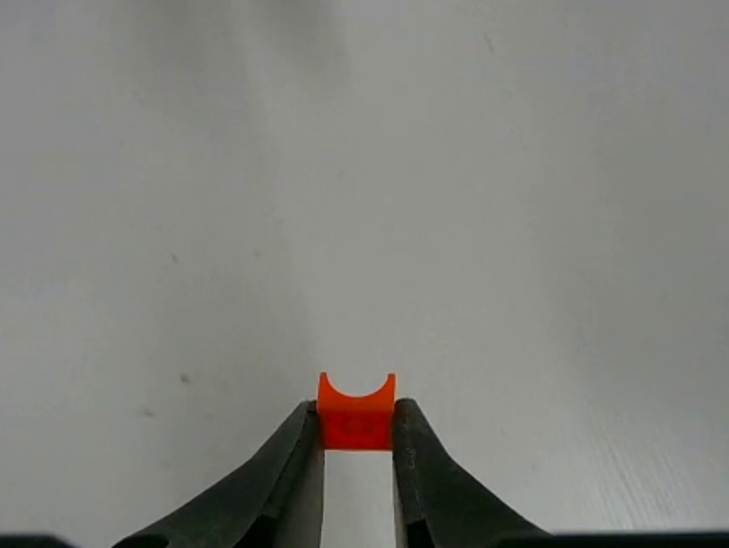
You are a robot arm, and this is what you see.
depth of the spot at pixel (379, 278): 359 mm
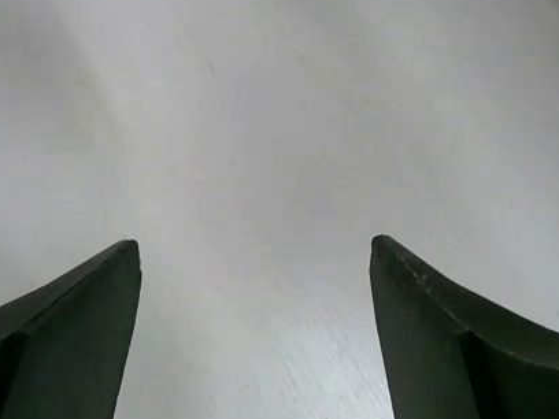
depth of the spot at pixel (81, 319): 103 mm
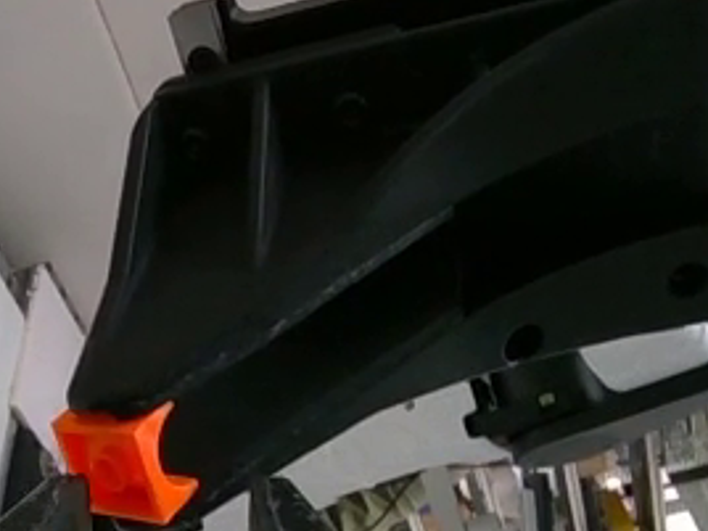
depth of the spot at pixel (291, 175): 185 mm
